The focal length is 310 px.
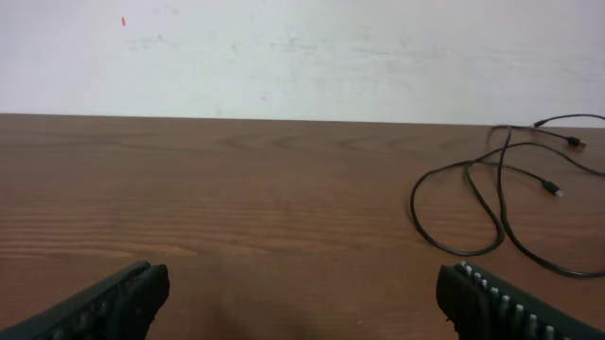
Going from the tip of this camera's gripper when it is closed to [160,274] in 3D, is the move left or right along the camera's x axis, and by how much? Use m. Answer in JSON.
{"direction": "left", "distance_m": 0.042}

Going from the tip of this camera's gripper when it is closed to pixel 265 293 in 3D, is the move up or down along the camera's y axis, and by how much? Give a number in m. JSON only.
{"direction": "down", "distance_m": 0.078}

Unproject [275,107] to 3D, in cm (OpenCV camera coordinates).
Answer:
(-5.6, -12.3, 59.5)

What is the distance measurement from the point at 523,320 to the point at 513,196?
45.3cm

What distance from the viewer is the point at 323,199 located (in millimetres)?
403

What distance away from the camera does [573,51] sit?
2.019 feet

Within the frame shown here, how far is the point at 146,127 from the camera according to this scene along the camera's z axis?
1.791 ft

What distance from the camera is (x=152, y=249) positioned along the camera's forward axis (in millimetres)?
312

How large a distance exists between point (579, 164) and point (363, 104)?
0.396 meters

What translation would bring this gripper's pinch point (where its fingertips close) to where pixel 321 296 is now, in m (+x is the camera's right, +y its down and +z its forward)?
(0.017, 0.081, 0.185)

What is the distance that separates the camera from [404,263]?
31.9 centimetres

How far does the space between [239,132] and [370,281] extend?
1.168 ft

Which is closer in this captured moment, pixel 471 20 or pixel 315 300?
pixel 315 300

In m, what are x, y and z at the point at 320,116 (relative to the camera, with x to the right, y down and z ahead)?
(0.032, -0.109, 0.618)

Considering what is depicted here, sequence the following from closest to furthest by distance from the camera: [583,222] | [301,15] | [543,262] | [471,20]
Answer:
[543,262] → [583,222] → [301,15] → [471,20]

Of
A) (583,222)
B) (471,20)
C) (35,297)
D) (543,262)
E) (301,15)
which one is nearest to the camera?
(35,297)

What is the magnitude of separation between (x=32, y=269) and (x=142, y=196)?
127 mm

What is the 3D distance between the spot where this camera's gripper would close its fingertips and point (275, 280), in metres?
0.210

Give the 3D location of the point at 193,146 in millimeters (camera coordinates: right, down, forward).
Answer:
(-180, -39, 495)

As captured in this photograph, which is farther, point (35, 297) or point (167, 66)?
point (167, 66)

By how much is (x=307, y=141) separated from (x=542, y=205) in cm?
36.1

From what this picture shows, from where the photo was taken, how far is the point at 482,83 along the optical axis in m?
0.626

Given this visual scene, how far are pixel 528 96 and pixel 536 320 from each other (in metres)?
0.762

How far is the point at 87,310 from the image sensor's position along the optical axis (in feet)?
0.211

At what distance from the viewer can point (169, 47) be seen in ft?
1.693

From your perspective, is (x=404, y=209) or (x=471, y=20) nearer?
(x=404, y=209)

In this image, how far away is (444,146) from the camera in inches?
22.02
